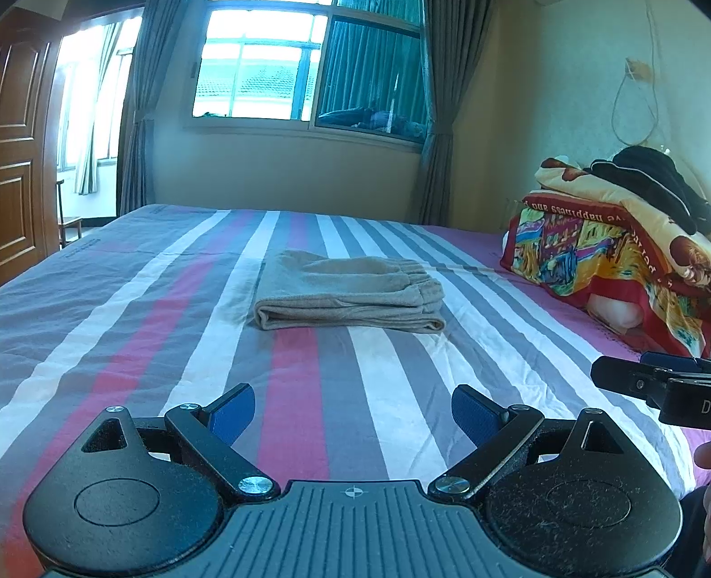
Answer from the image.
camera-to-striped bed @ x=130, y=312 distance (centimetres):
43
